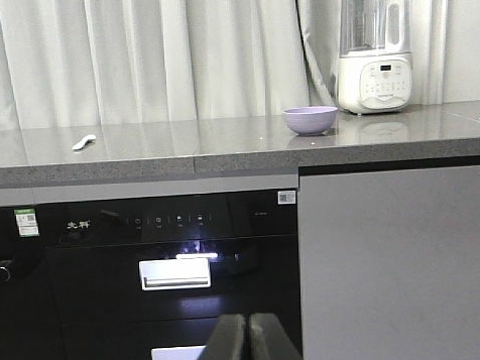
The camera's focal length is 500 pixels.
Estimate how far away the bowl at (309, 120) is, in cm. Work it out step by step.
True size ≈ 11.7 cm
Edge pixels: (285, 123), (334, 118)
Size in pixels = √((334 − 285)² + (123 − 118)²) = 49 px
Depth = focal length × true size ÷ size in pixels = 500 × 11.7 ÷ 49 = 119.4 cm
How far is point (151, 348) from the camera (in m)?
1.27
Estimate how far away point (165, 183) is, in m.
1.12
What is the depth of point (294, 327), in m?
1.25
